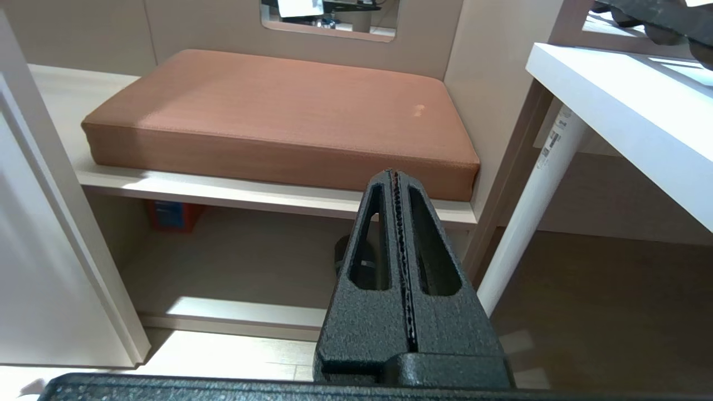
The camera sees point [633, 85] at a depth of 320 mm.
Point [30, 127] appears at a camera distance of 434 mm.
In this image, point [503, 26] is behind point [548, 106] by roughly 87 mm.
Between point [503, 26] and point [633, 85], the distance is 302 mm.
